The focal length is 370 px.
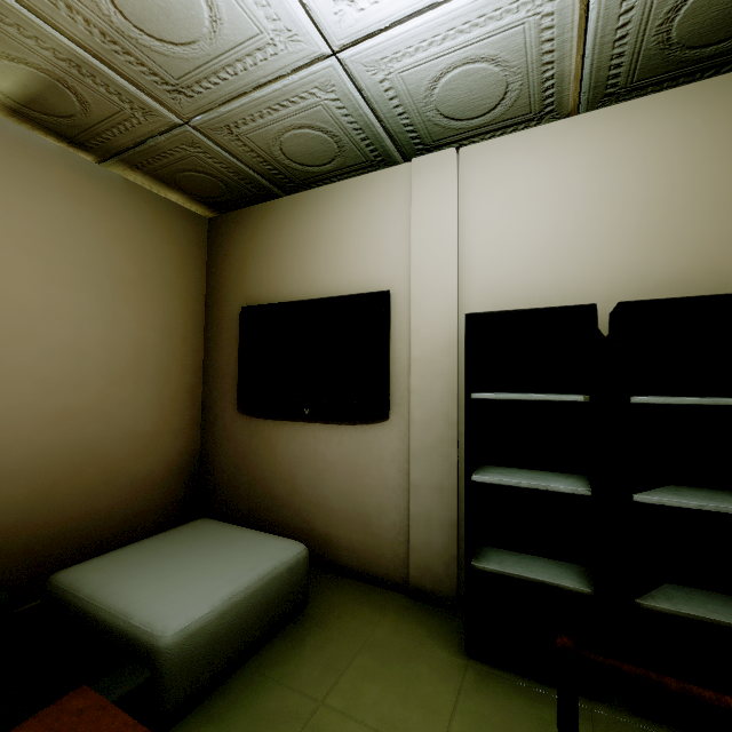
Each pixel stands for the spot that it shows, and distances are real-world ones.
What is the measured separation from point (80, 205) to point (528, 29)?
2732 mm

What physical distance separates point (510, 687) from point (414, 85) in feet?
9.31

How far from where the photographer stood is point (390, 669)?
170 centimetres

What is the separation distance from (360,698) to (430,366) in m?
1.63

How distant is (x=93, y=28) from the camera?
154cm

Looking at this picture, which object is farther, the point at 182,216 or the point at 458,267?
the point at 182,216

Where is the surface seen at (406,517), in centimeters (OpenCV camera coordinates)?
(26, 96, 232)

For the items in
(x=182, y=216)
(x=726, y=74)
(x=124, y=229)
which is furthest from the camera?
(x=182, y=216)

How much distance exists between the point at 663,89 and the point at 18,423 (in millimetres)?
3904

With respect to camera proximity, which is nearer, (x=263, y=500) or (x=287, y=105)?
(x=287, y=105)

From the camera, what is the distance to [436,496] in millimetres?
2219

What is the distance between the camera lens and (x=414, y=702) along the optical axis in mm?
1522

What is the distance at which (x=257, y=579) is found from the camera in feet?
5.90

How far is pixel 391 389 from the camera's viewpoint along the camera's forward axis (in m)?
2.41

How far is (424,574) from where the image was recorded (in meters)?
2.23

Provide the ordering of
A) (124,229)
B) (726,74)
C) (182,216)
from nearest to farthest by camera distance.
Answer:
(726,74) < (124,229) < (182,216)

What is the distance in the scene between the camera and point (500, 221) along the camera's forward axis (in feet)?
7.07

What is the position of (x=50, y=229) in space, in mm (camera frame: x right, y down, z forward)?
(-1954, -848, 2270)

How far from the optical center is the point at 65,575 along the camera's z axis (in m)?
1.76

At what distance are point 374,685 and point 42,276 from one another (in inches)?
113

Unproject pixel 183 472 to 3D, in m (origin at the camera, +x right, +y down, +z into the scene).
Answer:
(-1.53, 0.90, 3.06)

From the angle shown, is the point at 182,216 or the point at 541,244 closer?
the point at 541,244

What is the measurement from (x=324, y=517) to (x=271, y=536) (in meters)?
0.46
